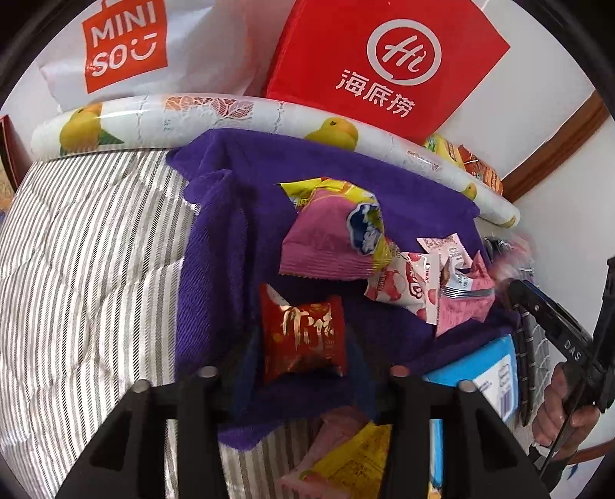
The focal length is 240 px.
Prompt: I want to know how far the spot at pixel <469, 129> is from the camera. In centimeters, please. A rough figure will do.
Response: 35 cm

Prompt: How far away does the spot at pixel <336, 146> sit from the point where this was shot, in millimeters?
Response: 205 mm

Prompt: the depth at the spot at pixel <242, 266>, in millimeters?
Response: 142 mm

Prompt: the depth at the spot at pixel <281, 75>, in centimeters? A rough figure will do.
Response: 18 cm

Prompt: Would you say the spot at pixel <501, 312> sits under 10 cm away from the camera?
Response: No

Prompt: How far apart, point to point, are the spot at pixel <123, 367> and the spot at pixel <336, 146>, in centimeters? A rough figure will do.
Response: 25 cm

